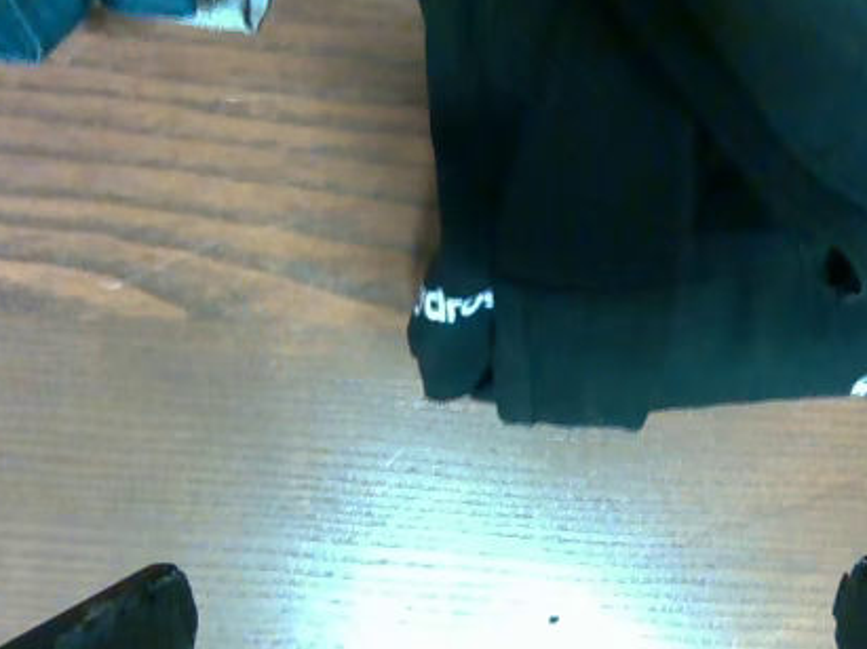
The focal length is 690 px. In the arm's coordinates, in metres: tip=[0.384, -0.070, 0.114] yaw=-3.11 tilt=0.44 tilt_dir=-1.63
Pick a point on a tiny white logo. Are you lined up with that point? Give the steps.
Tiny white logo: pixel (439, 308)
Going straight down, the gripper lands at: (499, 451)
Offset right in the image ≈ -0.018 m
Offset up in the image ≈ 0.045 m
Image right, in the arm's axes = (cos(yaw), sin(yaw)) = (cos(-3.11), sin(-3.11)) = (-1.000, -0.032)
Image up, in the arm's axes = (-sin(yaw), cos(yaw)) = (0.032, -1.000)
Move = offset right · image right + offset up · image up = -0.018 · (-1.000, -0.032) + 0.045 · (0.032, -1.000) = (0.019, -0.044) m
New position = tip + move = (0.384, -0.070) + (0.019, -0.044) = (0.403, -0.114) m
Distance to move = √(0.019² + (-0.044)²) = 0.048 m
Lined up (within 0.02 m)? 0.048 ≥ 0.02, so no
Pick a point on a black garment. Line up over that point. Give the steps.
Black garment: pixel (815, 184)
Going straight down, the gripper lands at: (499, 451)
Offset right in the image ≈ 0.091 m
Offset up in the image ≈ 0.081 m
Image right, in the arm's axes = (cos(yaw), sin(yaw)) = (cos(-3.11), sin(-3.11)) = (-1.000, -0.032)
Image up, in the arm's axes = (-sin(yaw), cos(yaw)) = (0.032, -1.000)
Move = offset right · image right + offset up · image up = 0.091 · (-1.000, -0.032) + 0.081 · (0.032, -1.000) = (-0.088, -0.084) m
New position = tip + move = (0.384, -0.070) + (-0.088, -0.084) = (0.296, -0.154) m
Distance to move = √((-0.088)² + (-0.084)²) = 0.122 m
Lined up before moving (within 0.02 m)? 0.122 ≥ 0.02, so no
